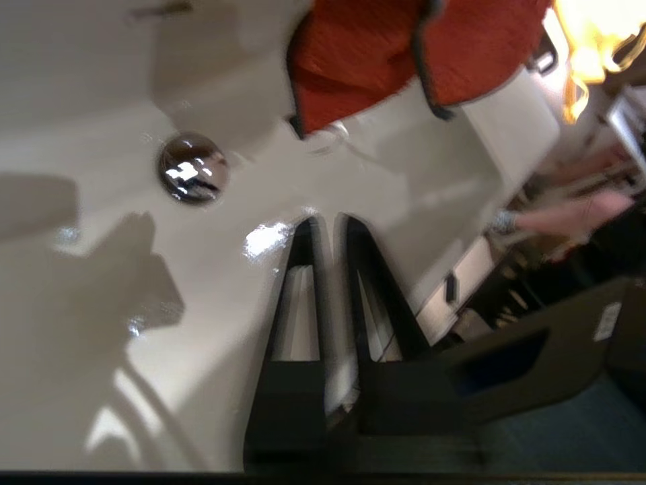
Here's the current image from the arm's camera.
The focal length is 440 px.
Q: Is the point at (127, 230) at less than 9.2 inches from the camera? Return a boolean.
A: False
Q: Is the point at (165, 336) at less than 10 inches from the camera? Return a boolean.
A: False
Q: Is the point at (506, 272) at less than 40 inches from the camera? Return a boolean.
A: True
